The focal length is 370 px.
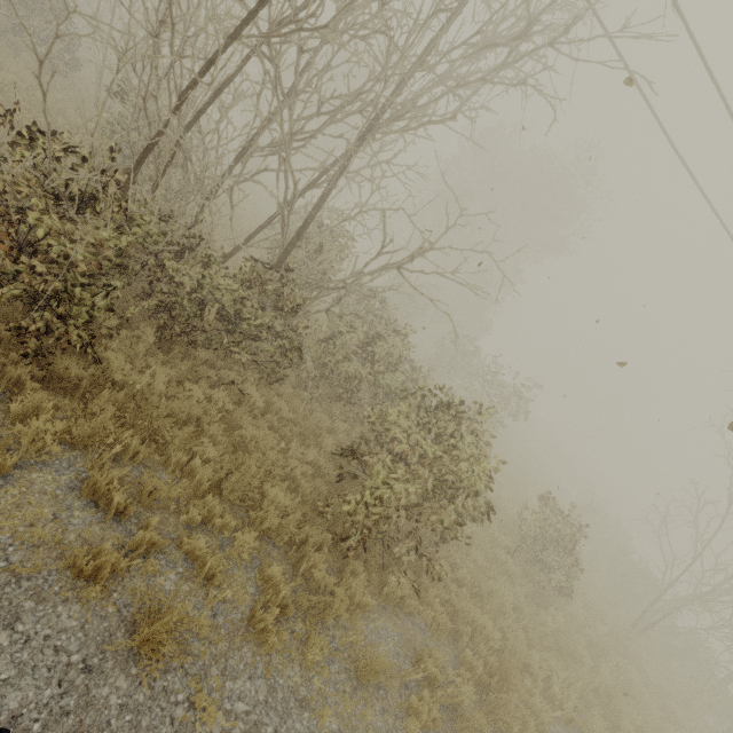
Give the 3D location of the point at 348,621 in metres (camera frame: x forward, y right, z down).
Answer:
(5.30, -0.26, 3.69)

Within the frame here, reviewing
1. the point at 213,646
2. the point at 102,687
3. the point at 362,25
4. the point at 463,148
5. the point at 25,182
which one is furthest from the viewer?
the point at 463,148

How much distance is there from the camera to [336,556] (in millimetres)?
6340

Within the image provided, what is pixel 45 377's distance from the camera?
16.4 feet

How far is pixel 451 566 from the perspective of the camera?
8664 millimetres

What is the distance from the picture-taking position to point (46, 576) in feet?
11.0

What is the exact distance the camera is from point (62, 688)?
2930 mm

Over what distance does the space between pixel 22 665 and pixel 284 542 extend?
2938 mm

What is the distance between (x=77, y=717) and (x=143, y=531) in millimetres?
1594

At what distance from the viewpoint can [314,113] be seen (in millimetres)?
6254

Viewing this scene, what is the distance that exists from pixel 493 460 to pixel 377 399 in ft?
34.6

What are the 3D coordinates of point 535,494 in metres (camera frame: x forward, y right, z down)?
(18.17, 8.38, 6.33)

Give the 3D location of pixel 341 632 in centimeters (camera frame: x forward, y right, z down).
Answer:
(512, -34, 372)

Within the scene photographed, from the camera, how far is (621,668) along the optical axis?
34.5 feet

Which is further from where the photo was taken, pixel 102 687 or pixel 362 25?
pixel 362 25

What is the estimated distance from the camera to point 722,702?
12758 millimetres

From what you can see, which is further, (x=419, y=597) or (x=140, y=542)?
(x=419, y=597)

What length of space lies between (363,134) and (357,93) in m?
0.64

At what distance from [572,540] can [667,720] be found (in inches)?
227

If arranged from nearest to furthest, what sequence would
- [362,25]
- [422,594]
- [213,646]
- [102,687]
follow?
[102,687], [213,646], [362,25], [422,594]

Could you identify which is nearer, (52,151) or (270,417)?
(52,151)
